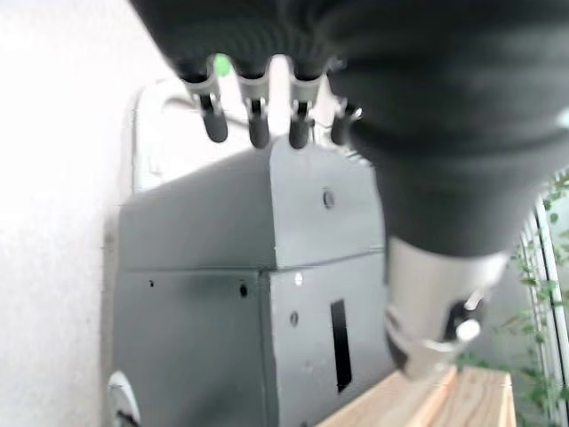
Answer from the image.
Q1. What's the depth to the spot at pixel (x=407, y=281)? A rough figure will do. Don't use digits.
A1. nine centimetres

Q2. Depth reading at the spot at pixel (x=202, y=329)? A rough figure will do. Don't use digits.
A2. twenty-nine centimetres

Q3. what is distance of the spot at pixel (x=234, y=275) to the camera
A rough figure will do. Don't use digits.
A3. twenty-six centimetres

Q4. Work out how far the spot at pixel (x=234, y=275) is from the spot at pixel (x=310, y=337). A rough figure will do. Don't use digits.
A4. nine centimetres

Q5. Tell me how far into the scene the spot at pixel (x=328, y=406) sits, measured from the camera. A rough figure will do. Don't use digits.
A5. twenty-six centimetres

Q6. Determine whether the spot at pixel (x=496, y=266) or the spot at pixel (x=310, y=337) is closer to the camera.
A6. the spot at pixel (x=496, y=266)

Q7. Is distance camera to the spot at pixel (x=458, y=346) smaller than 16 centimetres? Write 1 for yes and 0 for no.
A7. 1

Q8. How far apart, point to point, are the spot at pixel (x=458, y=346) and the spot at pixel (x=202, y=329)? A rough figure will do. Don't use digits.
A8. twenty-five centimetres

